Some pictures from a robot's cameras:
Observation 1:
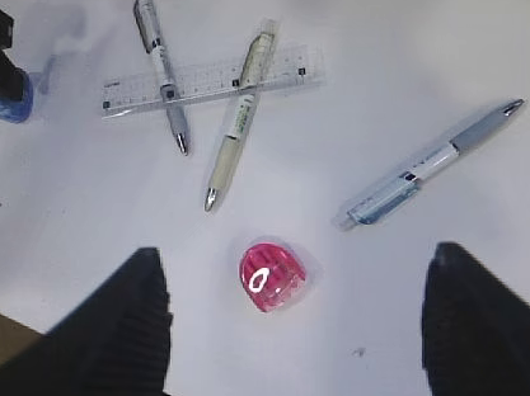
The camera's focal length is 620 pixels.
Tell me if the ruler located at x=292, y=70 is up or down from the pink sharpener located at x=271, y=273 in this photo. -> Up.
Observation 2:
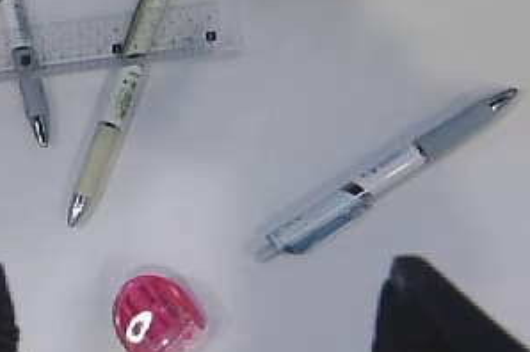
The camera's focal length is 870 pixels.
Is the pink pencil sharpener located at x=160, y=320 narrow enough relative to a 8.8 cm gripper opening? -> Yes.
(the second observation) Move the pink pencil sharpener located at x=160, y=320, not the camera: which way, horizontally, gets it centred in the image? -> Right.
